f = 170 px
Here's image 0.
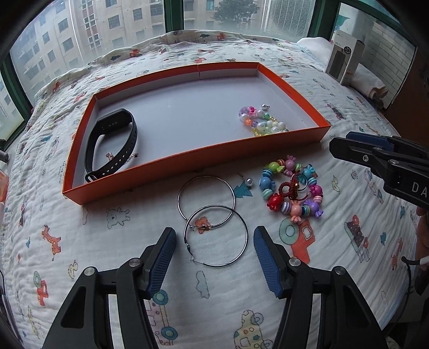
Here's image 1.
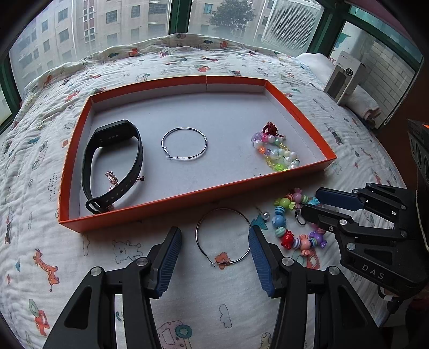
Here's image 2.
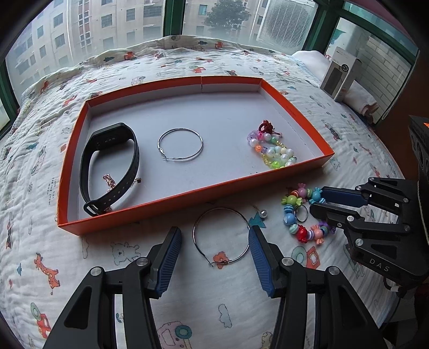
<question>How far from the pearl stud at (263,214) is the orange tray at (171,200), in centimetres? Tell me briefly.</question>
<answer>Looks like 8.2 cm.</answer>
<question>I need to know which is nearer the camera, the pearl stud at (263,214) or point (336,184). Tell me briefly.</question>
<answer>Closer: the pearl stud at (263,214)</answer>
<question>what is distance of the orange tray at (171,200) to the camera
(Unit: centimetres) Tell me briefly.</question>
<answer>11.5 cm or so.</answer>
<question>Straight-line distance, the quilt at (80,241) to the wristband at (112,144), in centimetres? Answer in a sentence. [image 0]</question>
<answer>They're about 11.9 cm apart.</answer>
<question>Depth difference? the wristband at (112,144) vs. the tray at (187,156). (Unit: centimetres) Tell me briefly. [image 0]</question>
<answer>Roughly 3.9 cm.</answer>
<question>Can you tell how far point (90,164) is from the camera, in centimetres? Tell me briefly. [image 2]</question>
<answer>Approximately 14.8 cm.</answer>
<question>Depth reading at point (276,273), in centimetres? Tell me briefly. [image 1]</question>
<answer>7.2 cm.</answer>
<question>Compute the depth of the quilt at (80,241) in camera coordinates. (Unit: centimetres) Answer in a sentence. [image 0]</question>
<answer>The quilt at (80,241) sits about 11.6 cm away.</answer>
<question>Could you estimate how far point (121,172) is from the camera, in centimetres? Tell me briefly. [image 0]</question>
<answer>Somewhere near 11.7 cm.</answer>
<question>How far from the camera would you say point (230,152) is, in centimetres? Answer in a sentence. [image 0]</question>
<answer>That's 14.6 cm.</answer>
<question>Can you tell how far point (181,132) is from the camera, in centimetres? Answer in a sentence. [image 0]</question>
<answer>It's 17.8 cm away.</answer>
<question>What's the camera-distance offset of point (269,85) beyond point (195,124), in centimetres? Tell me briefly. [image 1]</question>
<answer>Roughly 5.3 cm.</answer>
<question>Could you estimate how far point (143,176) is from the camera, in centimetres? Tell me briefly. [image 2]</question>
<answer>About 15.1 cm from the camera.</answer>
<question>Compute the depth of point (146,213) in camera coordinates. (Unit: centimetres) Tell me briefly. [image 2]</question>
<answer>Roughly 11.9 cm from the viewpoint.</answer>
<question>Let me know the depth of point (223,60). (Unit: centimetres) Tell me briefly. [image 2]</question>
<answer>Roughly 34.6 cm from the viewpoint.</answer>
